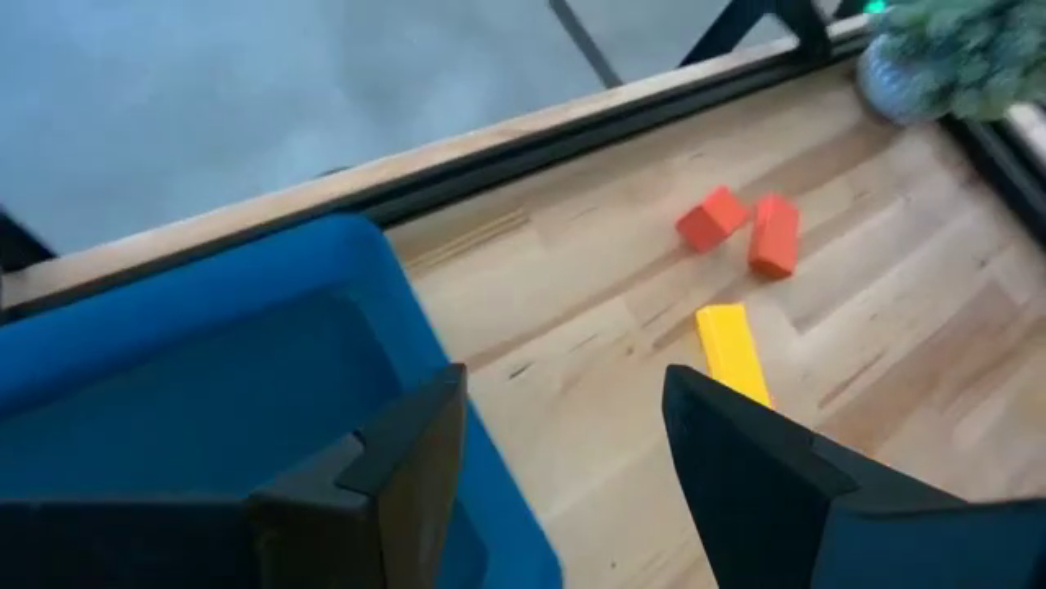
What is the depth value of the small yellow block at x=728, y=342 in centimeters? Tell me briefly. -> 33.8 cm from the camera.
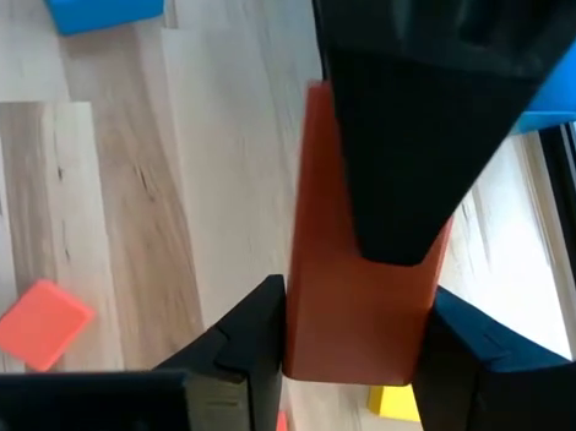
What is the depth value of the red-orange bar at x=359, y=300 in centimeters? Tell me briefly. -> 7.8 cm from the camera.
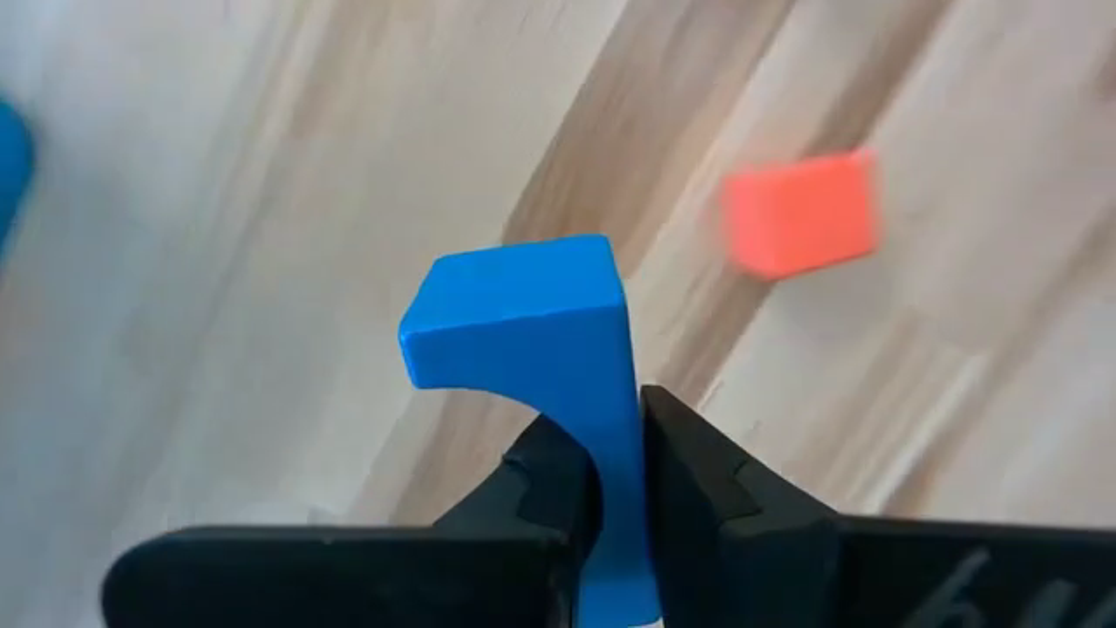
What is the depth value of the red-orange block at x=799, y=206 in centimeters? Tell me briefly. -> 15.7 cm from the camera.
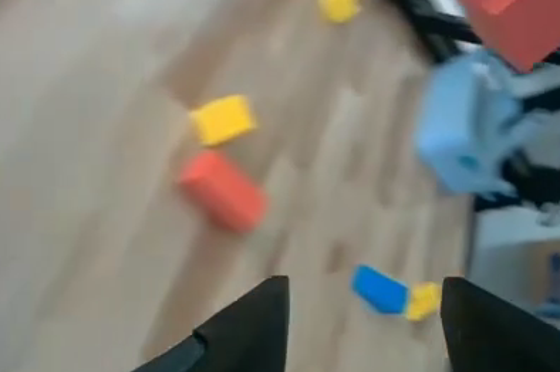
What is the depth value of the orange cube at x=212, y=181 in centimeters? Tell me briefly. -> 34.4 cm from the camera.
